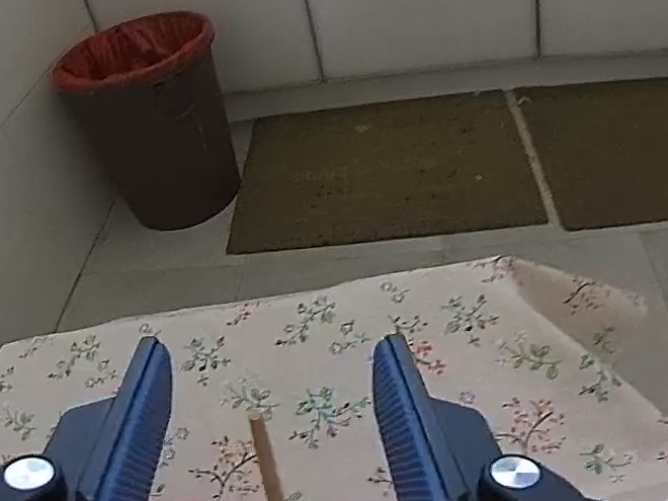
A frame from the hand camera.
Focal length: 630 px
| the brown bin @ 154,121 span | 36.7 centimetres. |
